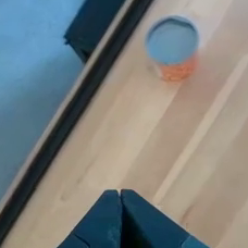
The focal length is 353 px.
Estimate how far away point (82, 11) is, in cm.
94.1
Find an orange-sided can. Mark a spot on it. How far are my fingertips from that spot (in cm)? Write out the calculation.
Where the fingertips would meet: pixel (117, 205), depth: about 11.0 cm
Orange-sided can: pixel (173, 45), depth: about 43.2 cm
Forward = object depth - fingertip depth = 43.2 - 11.0 = 32.2 cm
Right of the fingertips: about 9.9 cm
Down from the fingertips: about -14.0 cm
Straight-line distance = sqrt(forward^2 + right^2 + down^2) = sqrt(32.2^2 + 9.9^2 + (-14.0)^2) = 36.5 cm
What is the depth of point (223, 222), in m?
0.426
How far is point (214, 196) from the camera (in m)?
0.434
